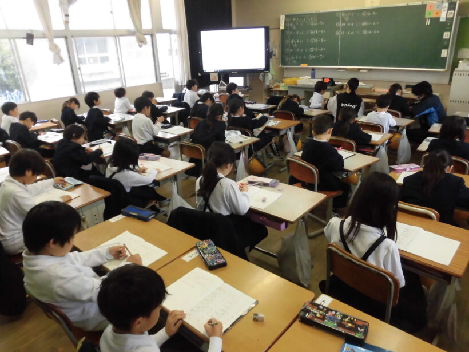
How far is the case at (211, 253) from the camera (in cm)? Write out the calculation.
Edge pixels: (202, 240), (219, 268)
Physical size: about 16.5 cm
Apparent size = sqrt((219 - 202)^2 + (268 - 240)^2) = 33 px
Focal length: about 320 px
Depth = focal length * physical size / apparent size = 320 * 16.5 / 33 = 160.0 cm
